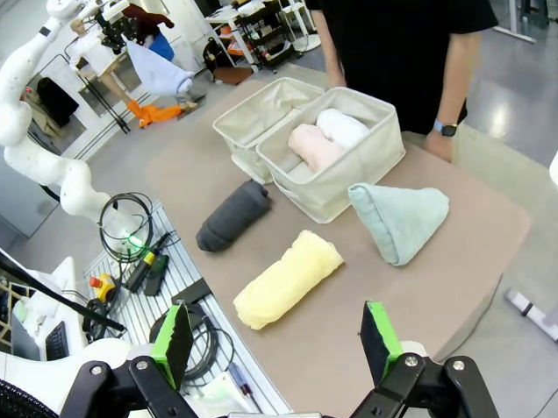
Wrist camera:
What depth would a depth sensor at the camera report for the surface at column 77, row 322 (centimetres)? Digits only.
Answer:
99.3
How far off is the surface at column 54, row 343 from the surface at column 343, row 364 (centimetres)? Digits only.
Answer:
106.4
From the camera's point of view, how much farther is the surface at column 545, row 227 than the surface at column 54, row 343 (centimetres)? Digits only.
Answer:
28.4
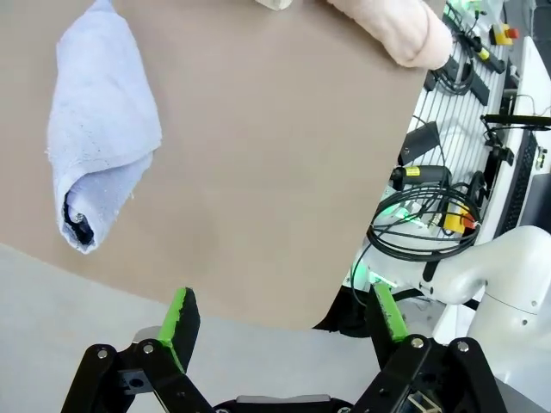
What depth would a depth sensor at the camera report for the surface at column 73, row 89 (centimetres)? Digits only.
Answer:
18.4
How far off is the surface at column 358, row 127 from the surface at column 95, row 157 (centimetres)? Digits only.
Answer:
36.1
From the camera's point of view, how much farther is the surface at column 340, row 146 than the surface at column 232, row 112 (centimetres)? Digits only.
Answer:
7.0
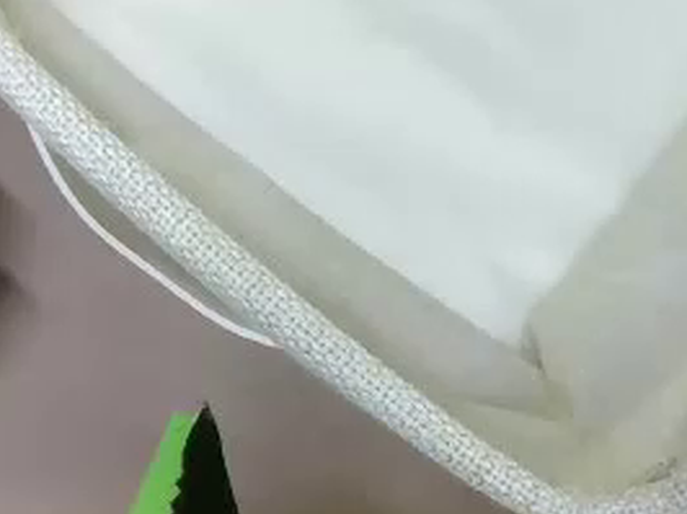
What depth would a depth sensor at the camera report for the surface at column 373, row 300 (centimetres)? Digits only.
Answer:
24.7
How far off is the surface at column 590, row 24 from the surface at column 373, row 300 (centimetres)? Digits only.
Answer:
10.6
From the camera's point of view, how much farther is the surface at column 608, row 339 than the surface at column 535, row 486 (centimetres)? Digits only.
Answer:
9.5
